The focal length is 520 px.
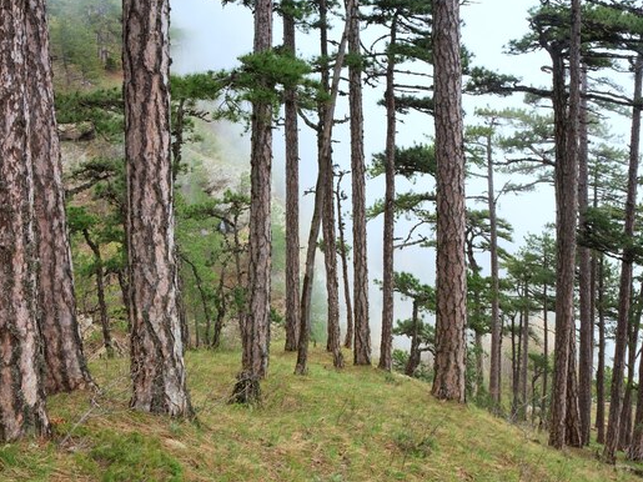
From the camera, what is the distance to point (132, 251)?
4472 mm

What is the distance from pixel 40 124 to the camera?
5141 mm

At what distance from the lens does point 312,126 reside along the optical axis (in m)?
9.93

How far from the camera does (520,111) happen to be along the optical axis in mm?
19537

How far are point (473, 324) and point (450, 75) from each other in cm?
1356

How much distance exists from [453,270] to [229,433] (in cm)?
471

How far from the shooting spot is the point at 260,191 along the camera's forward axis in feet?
26.4

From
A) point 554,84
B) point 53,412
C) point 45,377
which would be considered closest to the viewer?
point 53,412

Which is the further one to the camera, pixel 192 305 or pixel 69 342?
pixel 192 305

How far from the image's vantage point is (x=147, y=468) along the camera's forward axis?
335cm

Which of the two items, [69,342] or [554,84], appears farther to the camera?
[554,84]

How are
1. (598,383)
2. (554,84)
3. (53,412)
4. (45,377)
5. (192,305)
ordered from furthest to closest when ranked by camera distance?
(192,305) > (598,383) > (554,84) > (45,377) > (53,412)

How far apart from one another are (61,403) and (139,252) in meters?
1.50

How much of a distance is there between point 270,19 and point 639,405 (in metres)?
16.4

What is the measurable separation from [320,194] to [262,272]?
63.5 inches

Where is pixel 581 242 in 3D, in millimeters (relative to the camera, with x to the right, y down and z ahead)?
(5741, 38, 11850)

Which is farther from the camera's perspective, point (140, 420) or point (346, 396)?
point (346, 396)

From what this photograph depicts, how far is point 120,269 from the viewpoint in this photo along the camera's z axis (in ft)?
47.6

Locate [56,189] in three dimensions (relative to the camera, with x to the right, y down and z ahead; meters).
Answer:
(-2.66, -0.52, 5.16)

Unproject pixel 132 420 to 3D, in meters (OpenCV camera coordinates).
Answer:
(-1.52, 1.45, 4.21)

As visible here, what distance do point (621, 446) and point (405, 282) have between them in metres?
11.3

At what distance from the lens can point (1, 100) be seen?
3181 millimetres

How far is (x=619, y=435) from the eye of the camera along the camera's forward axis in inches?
809
